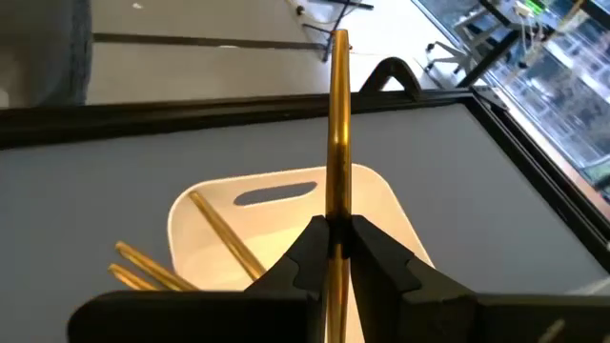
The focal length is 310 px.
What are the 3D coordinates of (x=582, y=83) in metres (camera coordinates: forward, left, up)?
(2.527, -2.275, 0.757)

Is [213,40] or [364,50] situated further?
[364,50]

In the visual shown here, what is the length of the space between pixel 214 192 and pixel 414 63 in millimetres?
2805

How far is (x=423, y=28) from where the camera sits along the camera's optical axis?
3.16m

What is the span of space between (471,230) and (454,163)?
0.328 feet

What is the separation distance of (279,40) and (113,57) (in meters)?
0.99

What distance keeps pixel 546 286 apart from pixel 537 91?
3153 mm

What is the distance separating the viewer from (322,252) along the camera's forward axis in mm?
76

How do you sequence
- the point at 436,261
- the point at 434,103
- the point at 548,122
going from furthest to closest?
1. the point at 548,122
2. the point at 434,103
3. the point at 436,261

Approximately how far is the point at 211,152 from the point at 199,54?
61.18 inches

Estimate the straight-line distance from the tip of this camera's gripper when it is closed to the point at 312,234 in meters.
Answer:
0.02

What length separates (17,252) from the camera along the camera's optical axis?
0.18 m

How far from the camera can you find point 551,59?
263.8cm

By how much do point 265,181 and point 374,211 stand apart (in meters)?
0.08

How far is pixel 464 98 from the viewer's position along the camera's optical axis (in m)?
0.51

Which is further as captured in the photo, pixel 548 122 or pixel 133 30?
pixel 548 122

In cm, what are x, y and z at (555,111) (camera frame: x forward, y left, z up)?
(271.2, -219.7, 55.8)

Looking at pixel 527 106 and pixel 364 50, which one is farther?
pixel 527 106

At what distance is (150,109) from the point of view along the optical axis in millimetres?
249

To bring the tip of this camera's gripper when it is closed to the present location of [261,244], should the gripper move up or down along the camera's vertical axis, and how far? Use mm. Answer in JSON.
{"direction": "down", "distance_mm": 33}

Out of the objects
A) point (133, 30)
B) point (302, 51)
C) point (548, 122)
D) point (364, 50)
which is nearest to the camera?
point (133, 30)

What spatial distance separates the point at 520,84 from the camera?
2847mm

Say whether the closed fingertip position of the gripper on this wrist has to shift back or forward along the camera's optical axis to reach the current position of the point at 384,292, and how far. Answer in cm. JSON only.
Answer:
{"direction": "back", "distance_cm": 4.3}

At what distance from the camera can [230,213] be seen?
189 millimetres

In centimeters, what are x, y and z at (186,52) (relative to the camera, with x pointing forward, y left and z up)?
(158.1, 62.6, 62.8)

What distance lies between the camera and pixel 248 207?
0.634ft

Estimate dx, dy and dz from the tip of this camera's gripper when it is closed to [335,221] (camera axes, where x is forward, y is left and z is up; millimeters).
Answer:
(-11, 1, 4)
